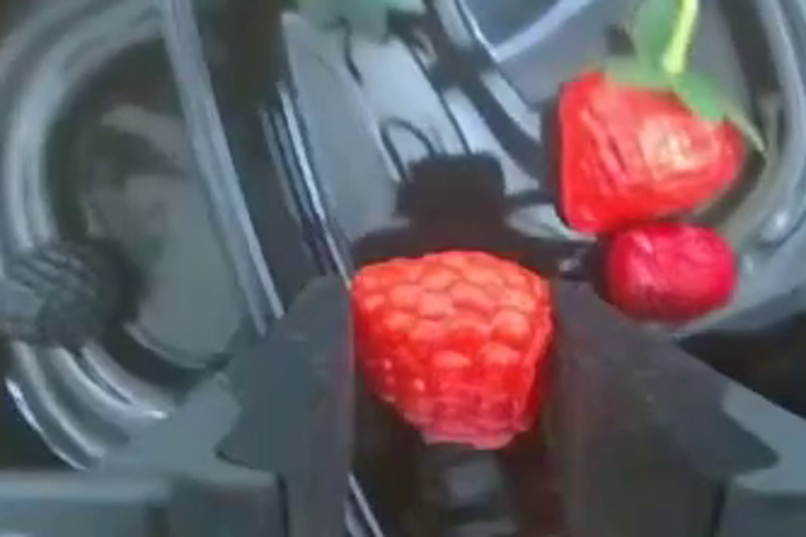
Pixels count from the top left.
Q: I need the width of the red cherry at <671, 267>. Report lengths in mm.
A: 23
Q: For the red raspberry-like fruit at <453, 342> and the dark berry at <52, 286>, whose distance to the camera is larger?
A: dark berry
